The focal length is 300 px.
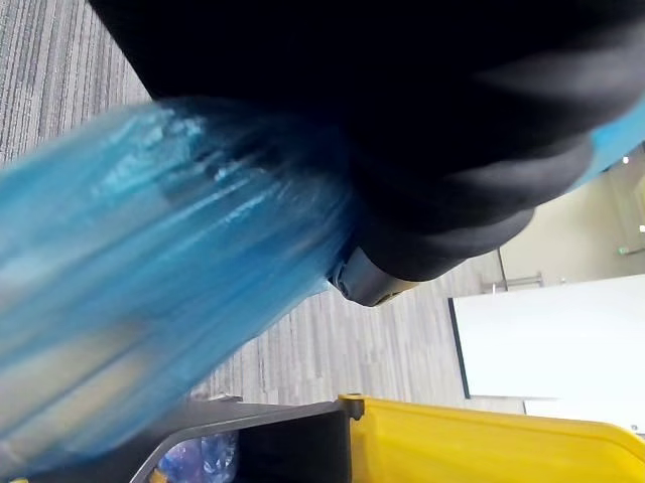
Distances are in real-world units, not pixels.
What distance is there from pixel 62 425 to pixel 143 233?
0.072 metres

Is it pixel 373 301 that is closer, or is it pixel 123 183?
pixel 123 183

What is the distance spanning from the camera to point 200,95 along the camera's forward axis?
0.071 meters

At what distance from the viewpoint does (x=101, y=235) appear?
2.76 inches

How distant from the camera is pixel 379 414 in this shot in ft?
1.320

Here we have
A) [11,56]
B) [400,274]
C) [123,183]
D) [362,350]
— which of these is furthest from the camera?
[362,350]

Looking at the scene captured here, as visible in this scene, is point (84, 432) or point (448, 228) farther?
point (84, 432)

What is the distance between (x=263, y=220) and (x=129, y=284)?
0.119ft

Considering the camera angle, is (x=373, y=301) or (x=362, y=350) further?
(x=362, y=350)

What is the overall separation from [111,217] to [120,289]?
1.8 centimetres

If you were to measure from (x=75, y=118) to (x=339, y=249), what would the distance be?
0.727 meters

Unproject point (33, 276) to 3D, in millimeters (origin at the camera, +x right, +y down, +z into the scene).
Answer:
(-69, 6, 71)

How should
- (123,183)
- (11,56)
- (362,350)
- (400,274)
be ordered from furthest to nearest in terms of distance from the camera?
(362,350), (11,56), (400,274), (123,183)

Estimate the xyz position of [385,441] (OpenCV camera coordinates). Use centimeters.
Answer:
(7.1, 24.3, 39.2)

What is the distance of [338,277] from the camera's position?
98mm

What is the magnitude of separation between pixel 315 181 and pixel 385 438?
0.415m

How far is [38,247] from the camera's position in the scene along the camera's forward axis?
0.069 m

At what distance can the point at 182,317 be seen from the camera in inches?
3.36

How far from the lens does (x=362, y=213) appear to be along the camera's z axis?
0.080 meters

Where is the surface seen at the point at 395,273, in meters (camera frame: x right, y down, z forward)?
(0.019, 0.006, 0.088)

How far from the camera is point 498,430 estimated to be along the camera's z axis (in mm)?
336

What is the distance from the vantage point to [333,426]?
41.5 centimetres

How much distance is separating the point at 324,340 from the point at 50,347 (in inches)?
41.02
